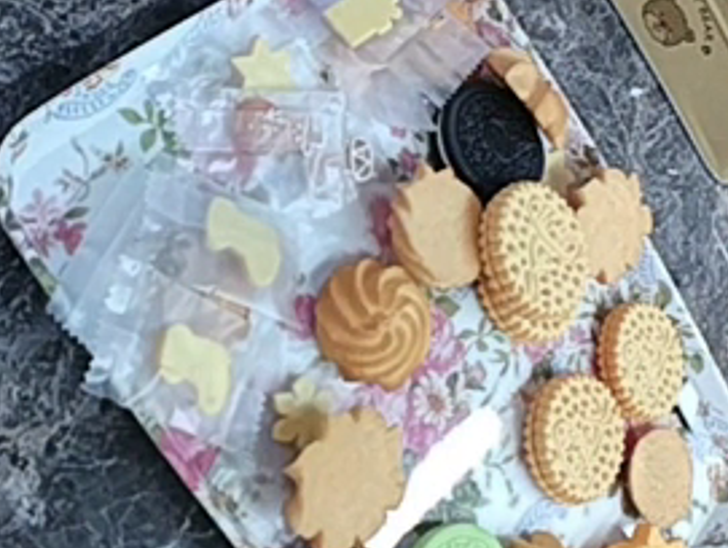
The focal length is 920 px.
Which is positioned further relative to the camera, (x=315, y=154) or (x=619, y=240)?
(x=619, y=240)

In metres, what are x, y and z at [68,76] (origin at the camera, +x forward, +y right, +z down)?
(0.259, -0.087, -0.059)

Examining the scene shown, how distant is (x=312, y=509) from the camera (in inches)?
10.05

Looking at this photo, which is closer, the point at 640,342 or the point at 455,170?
the point at 455,170

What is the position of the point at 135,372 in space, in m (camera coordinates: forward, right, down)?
(0.237, -0.060, 0.026)

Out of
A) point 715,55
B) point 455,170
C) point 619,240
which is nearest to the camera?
point 455,170

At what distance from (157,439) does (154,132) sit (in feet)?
0.29

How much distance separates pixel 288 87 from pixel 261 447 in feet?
0.37

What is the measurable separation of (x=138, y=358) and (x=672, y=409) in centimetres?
24.0

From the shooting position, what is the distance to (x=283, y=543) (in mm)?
263

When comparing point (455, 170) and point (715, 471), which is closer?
point (455, 170)

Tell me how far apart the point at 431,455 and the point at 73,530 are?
0.396 ft

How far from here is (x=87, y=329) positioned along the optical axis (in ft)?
0.76

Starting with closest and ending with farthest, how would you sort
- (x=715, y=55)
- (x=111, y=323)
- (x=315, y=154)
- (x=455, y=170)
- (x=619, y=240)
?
(x=111, y=323), (x=315, y=154), (x=455, y=170), (x=619, y=240), (x=715, y=55)

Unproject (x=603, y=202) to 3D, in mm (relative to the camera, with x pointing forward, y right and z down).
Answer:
(346, 92, -27)

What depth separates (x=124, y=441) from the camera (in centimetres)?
24.8

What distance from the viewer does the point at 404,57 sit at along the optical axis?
319mm

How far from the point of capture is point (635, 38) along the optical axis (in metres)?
0.41

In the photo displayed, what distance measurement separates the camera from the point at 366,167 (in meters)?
0.30

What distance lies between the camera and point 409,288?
289 mm

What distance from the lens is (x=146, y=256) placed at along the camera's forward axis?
9.74 inches

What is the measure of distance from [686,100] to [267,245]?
23.8 cm

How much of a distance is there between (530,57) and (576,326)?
4.11 inches
